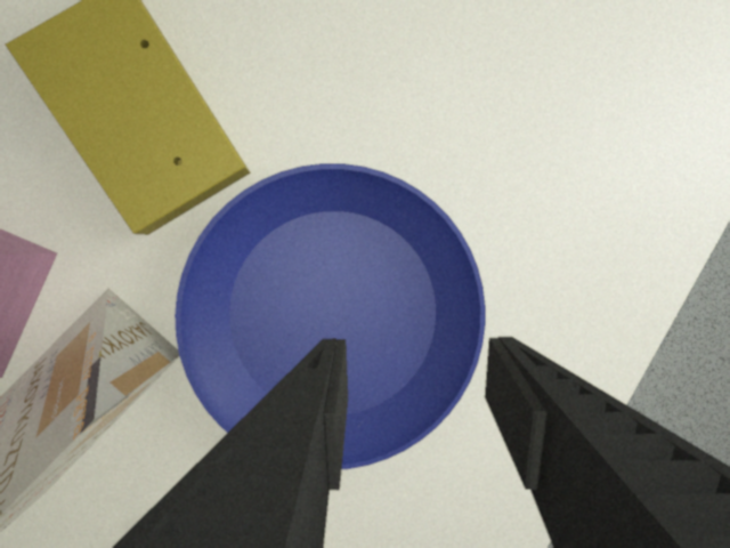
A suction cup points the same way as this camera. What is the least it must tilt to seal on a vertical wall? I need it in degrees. 83
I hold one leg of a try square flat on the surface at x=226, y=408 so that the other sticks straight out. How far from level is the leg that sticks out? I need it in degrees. 45
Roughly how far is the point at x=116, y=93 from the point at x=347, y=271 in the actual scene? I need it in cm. 14
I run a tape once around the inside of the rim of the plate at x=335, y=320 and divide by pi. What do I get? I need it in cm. 15
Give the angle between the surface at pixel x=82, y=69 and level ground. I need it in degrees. 0
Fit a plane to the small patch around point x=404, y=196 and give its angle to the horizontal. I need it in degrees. 46
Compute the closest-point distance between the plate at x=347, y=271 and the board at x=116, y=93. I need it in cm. 1
